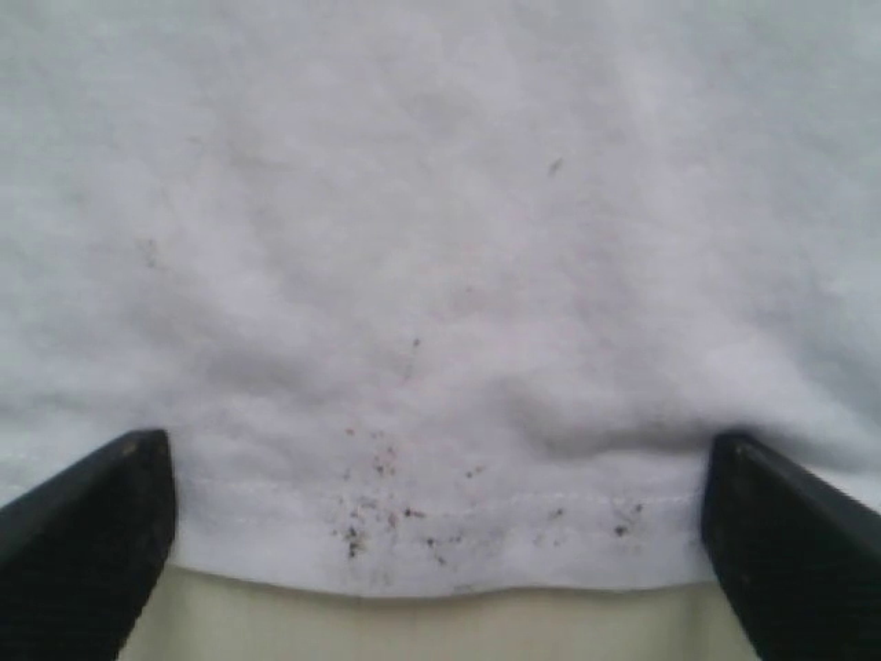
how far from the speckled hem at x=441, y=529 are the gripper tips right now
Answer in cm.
0.9 centimetres

